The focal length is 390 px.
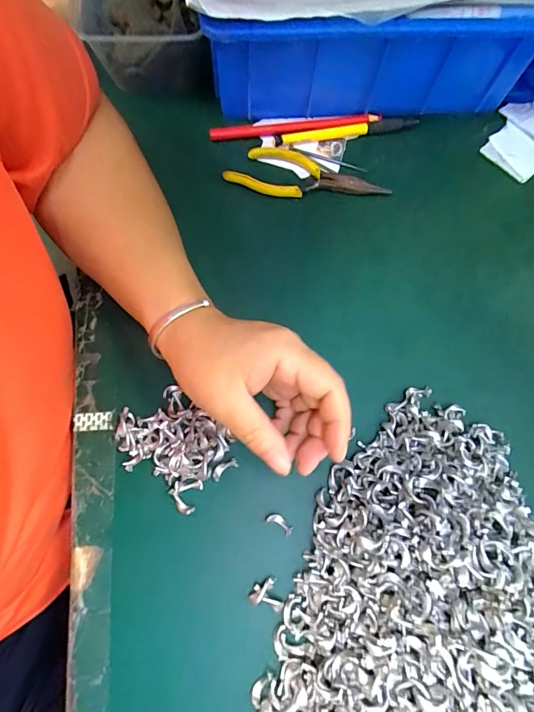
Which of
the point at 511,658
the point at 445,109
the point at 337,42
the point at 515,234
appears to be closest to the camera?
the point at 511,658

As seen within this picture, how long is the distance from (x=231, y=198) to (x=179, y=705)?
1.267 ft

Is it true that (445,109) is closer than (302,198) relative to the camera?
No

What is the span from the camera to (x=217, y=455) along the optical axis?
0.273m

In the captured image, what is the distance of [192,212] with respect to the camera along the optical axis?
0.399 m

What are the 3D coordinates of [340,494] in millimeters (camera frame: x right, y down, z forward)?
(50, 95, 266)

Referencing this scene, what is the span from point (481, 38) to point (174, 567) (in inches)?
18.40

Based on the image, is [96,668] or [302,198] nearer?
[96,668]

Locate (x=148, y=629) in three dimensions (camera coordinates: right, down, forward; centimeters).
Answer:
(-7.4, 17.2, 24.4)

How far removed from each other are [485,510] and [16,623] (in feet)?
1.168

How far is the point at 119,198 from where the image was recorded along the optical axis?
0.868 feet

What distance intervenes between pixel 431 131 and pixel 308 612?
0.436 metres

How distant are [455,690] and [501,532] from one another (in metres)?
0.088

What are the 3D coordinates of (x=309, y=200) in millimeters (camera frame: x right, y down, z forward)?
(38, -141, 350)

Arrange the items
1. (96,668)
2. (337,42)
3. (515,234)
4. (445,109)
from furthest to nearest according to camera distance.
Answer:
1. (445,109)
2. (515,234)
3. (337,42)
4. (96,668)

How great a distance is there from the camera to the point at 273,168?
1.173 feet

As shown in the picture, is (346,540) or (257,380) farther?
(346,540)

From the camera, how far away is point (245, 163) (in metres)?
0.362

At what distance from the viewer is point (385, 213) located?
1.177ft

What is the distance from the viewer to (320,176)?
34.9cm

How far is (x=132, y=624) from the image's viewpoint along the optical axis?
0.244 meters

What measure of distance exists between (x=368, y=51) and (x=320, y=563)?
0.400 m

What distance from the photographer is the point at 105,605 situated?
0.246m
